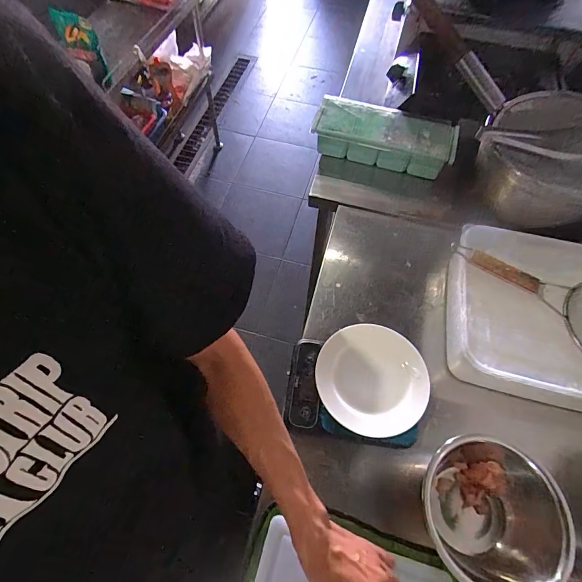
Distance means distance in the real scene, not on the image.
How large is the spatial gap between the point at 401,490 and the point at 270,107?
2344mm

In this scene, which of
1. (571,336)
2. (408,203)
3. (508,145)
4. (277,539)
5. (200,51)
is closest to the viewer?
(277,539)

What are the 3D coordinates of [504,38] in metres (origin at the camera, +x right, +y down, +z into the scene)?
(0.546, -0.647, 0.916)

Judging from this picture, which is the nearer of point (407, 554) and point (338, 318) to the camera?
point (407, 554)

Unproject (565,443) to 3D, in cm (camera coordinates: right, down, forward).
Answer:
(47.2, 26.2, 61.6)

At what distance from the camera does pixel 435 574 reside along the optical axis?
0.46 meters

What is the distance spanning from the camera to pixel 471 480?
0.51 meters

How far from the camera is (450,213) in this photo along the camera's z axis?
0.75 m

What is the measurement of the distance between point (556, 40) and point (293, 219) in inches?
50.86

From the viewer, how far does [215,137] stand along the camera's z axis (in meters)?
2.10

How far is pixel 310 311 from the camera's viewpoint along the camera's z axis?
67.1cm

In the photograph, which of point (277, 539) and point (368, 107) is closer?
point (277, 539)

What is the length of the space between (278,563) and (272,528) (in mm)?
38

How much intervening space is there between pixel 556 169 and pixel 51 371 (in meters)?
0.84

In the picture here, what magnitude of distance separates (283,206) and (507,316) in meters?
1.54

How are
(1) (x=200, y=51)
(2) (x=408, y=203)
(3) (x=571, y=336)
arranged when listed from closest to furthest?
(3) (x=571, y=336) < (2) (x=408, y=203) < (1) (x=200, y=51)

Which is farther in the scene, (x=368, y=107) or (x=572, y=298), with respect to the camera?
(x=368, y=107)

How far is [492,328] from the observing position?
55.9 centimetres

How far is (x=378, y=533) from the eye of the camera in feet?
1.58

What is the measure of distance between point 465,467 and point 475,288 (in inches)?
10.90

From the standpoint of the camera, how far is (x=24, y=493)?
0.554 ft

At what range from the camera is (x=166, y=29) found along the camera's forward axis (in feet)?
4.61

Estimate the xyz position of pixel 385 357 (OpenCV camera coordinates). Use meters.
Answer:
(0.148, 0.105, 0.562)
